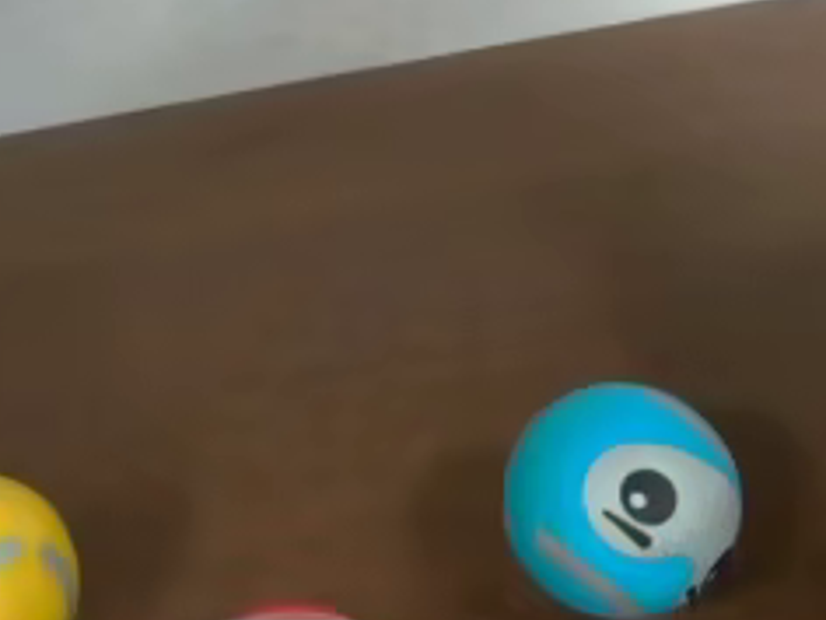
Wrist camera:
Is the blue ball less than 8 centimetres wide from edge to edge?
Yes
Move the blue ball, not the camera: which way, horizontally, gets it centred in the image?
Left
